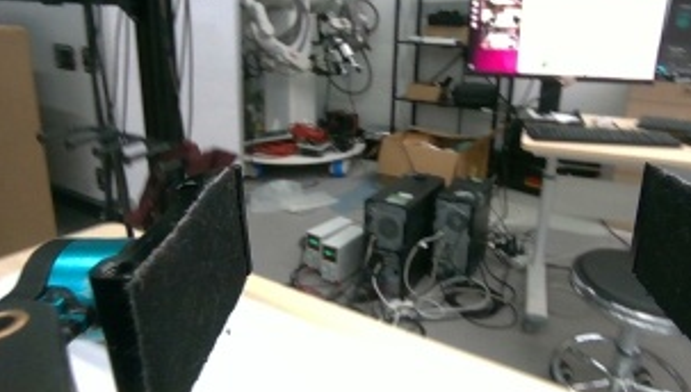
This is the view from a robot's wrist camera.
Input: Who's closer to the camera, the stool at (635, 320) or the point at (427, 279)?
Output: the stool at (635, 320)
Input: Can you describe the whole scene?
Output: The view looks past two black gripper pads and a light-coloured table into a cluttered lab or workshop. On the floor are black computer towers, tangled cables and a cardboard box, with shelves and white equipment behind them. On the right there is a desk with a monitor and keyboard, and a round black stool.
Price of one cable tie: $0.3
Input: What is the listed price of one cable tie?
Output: One cable tie is listed at $0.3.
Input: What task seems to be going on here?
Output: No clear task; gripper open, holding nothing
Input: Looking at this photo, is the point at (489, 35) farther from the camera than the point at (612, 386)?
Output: yes
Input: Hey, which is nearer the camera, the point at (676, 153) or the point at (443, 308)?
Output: the point at (676, 153)
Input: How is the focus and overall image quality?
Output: The picture is somewhat blurry and low in detail, and the screen and the white surface in front look washed out.
